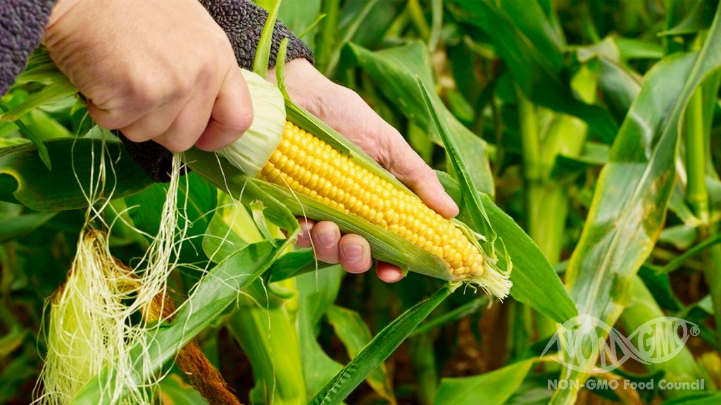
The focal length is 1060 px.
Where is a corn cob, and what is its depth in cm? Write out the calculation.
Location: (352, 189)
Edges: (250, 126), (510, 286)
Size in pixels = sqrt((510 - 250)^2 + (286 - 126)^2) = 305 px
Real size: about 18.0 cm
Distance = focal length * real size / size in pixels = 1060 * 18.0 / 305 = 62.6 cm
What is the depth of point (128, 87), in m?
0.525
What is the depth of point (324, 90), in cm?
67.8
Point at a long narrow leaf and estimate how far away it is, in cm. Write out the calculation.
Location: (189, 318)
Edges: (89, 404), (283, 246)
Size in pixels = sqrt((283 - 89)^2 + (404 - 246)^2) = 250 px
Real size: about 14.7 cm
Distance = focal length * real size / size in pixels = 1060 * 14.7 / 250 = 62.3 cm
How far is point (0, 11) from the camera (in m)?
0.513
